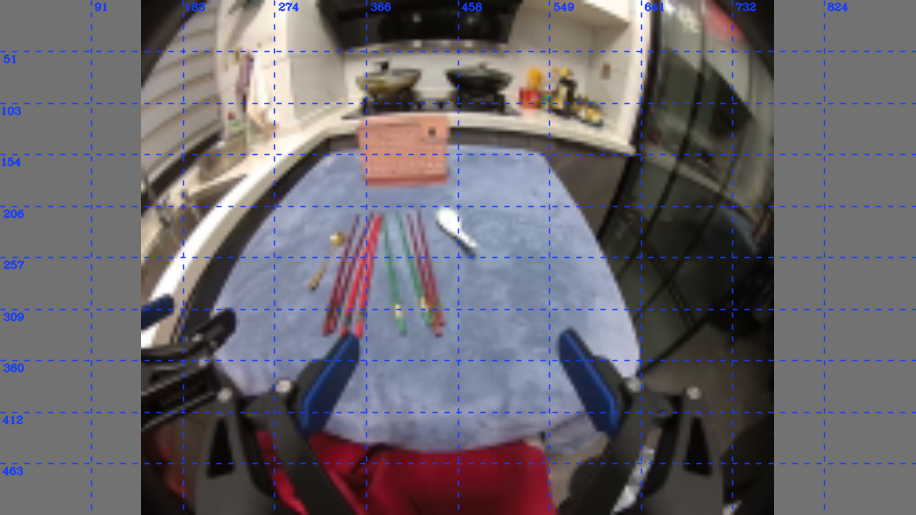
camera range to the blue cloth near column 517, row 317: 29.6 cm.
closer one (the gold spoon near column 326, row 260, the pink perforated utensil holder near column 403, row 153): The gold spoon.
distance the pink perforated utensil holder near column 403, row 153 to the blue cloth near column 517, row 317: 37.6 cm.
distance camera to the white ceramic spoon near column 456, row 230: 38.9 cm.
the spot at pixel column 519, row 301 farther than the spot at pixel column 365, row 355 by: 5.8 cm.
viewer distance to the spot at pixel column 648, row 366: 79.5 cm.
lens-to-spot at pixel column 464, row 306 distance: 30.6 cm.
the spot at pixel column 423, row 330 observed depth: 28.0 cm.
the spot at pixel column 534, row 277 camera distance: 34.1 cm.
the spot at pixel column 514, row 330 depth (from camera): 28.2 cm.
